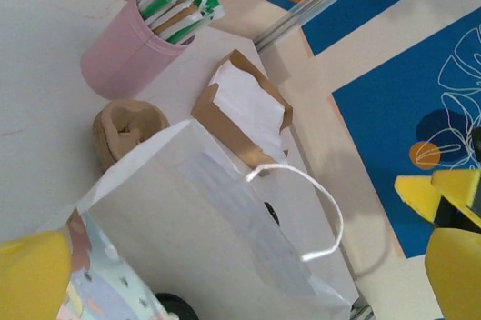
If this picture were projected onto a screen, which side would the pink cup be on for the audience in front: right or left? Left
Pushing the pink cup rightward: does that bring it nearer the image centre? Yes
